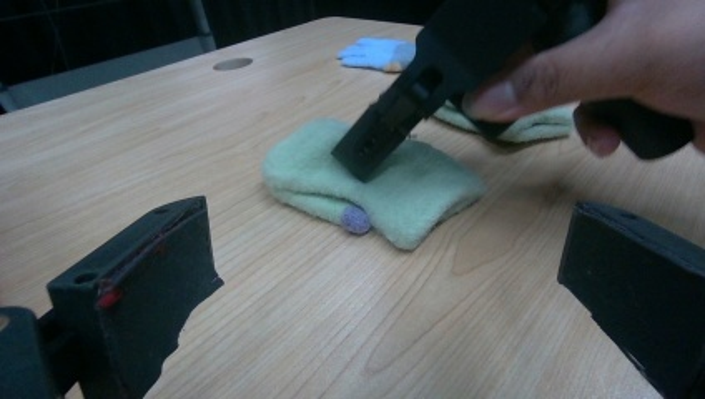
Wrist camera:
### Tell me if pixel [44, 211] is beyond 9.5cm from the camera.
yep

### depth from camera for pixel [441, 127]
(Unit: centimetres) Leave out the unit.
27.4

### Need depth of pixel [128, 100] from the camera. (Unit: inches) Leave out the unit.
15.2

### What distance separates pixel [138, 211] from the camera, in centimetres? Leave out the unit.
22.0

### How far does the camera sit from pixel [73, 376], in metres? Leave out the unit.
0.059

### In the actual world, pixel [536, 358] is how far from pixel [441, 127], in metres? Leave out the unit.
0.183

